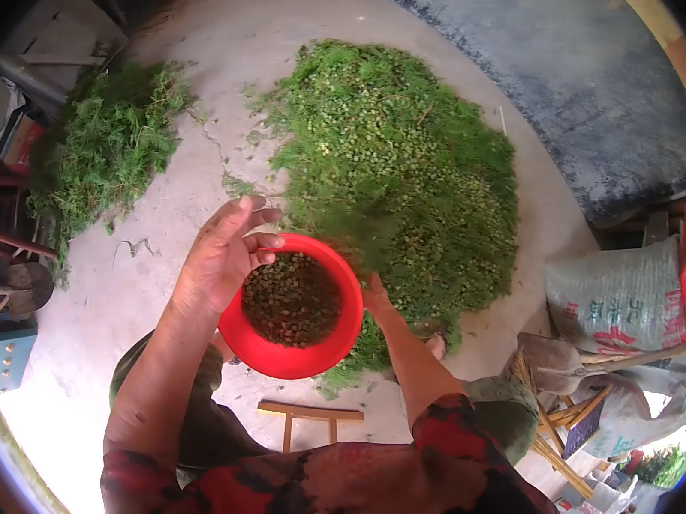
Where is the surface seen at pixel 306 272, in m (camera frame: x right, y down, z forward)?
(-0.079, 0.034, 0.576)

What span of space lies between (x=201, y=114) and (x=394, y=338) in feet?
2.95

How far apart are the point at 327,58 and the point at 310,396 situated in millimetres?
1105

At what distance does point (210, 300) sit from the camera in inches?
9.21

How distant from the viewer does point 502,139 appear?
2.616ft

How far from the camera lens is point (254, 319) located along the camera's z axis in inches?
22.13

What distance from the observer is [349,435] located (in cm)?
69.4

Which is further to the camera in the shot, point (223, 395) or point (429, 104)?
point (429, 104)

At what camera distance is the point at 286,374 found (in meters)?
0.45

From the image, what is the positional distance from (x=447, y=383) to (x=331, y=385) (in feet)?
1.46

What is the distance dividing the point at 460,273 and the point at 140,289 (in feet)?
3.36

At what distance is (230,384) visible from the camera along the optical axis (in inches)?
26.39

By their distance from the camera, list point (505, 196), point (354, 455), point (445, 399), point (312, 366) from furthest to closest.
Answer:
point (505, 196)
point (312, 366)
point (445, 399)
point (354, 455)

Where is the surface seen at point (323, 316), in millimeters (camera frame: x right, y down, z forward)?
(-44, 135, 584)

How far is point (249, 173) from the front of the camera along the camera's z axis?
72.7 cm

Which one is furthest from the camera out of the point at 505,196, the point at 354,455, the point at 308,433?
the point at 505,196

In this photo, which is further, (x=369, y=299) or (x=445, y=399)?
(x=369, y=299)

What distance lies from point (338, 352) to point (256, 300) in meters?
0.21

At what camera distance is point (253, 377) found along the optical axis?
68.1cm

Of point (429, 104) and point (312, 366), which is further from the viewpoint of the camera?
point (429, 104)

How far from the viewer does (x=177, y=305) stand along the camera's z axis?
8.51 inches

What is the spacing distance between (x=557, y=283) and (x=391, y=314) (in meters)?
0.83

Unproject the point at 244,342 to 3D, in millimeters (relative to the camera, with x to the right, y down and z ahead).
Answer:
(-207, 180, 507)
